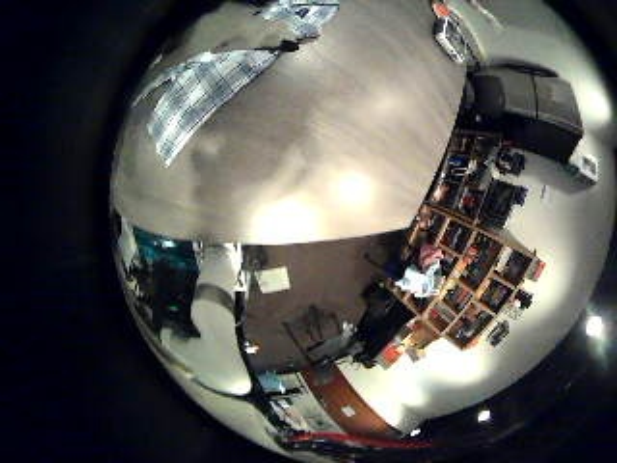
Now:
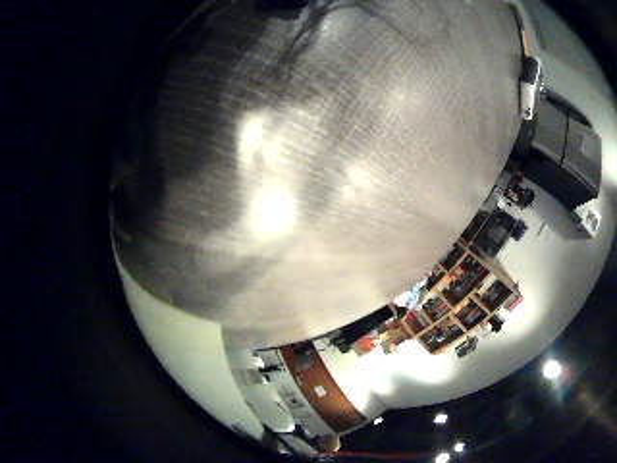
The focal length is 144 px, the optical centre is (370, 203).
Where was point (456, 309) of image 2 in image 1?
[478, 293]
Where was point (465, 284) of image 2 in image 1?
[481, 264]
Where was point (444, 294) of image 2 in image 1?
[462, 280]
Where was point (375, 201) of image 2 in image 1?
[327, 65]
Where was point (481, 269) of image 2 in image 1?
[493, 244]
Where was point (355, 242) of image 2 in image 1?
[321, 82]
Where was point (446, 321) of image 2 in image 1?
[471, 308]
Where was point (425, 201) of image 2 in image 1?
[359, 77]
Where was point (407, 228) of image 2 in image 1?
[353, 91]
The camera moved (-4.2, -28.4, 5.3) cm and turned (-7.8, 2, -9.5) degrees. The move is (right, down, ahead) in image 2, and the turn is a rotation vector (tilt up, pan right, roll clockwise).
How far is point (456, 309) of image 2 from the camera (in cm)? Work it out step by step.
Match in image 1: (478, 293)
Lens distortion: too large to triangulate
Depth by eye ≈ 138.6 cm
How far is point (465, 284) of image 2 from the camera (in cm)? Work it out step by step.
Match in image 1: (481, 264)
Lens distortion: too large to triangulate
Depth by eye ≈ 153.7 cm
